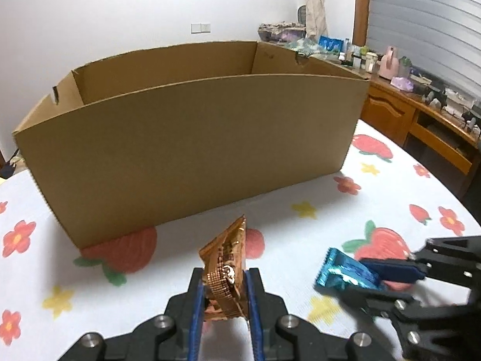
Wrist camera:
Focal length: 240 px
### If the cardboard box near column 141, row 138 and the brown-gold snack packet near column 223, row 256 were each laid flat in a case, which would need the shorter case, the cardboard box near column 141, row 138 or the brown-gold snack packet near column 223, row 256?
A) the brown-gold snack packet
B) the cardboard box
A

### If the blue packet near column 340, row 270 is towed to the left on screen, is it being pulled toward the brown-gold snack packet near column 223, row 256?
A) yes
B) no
A

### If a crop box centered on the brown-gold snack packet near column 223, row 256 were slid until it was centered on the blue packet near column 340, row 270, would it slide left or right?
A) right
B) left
A

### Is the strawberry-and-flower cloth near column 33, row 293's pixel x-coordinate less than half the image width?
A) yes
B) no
A

